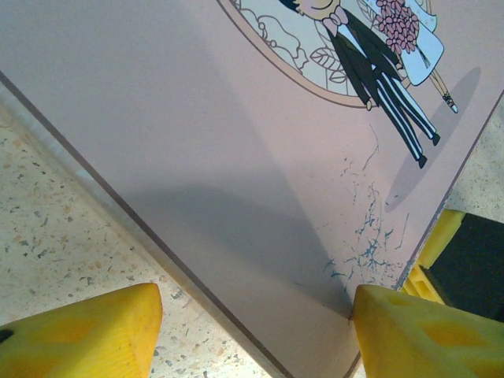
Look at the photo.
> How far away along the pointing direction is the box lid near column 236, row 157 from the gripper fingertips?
11mm
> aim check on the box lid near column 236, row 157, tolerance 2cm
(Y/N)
N
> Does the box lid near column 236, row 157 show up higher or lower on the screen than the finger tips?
higher
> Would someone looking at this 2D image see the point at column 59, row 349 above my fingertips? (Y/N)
N
